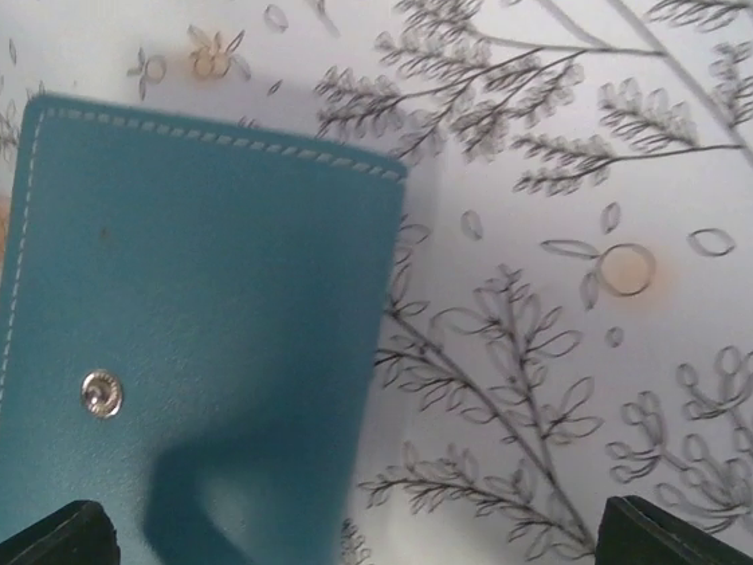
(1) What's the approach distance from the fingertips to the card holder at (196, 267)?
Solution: roughly 0.024 m
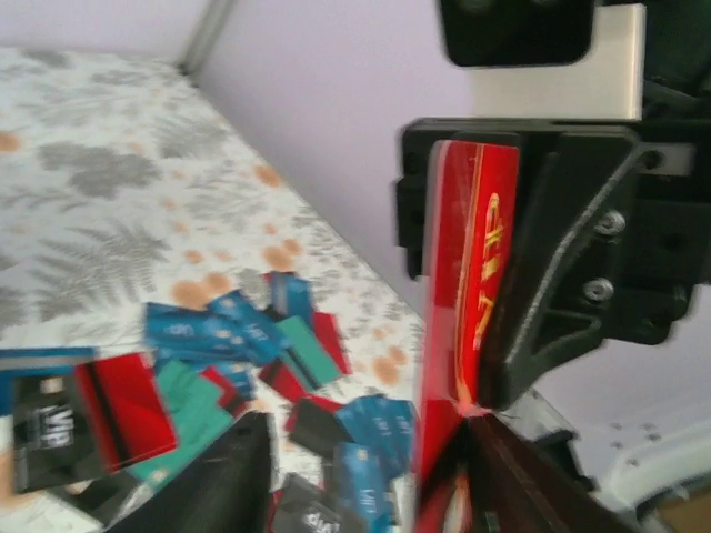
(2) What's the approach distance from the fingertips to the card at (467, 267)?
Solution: roughly 0.005 m
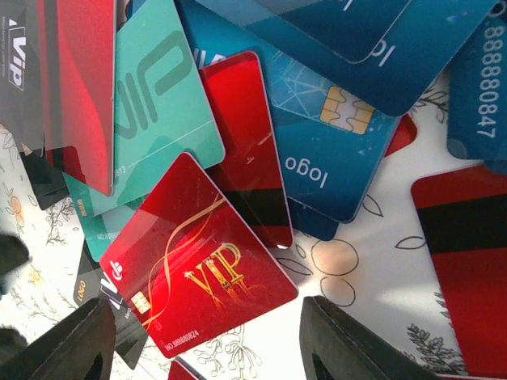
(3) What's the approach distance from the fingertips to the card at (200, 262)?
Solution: roughly 0.025 m
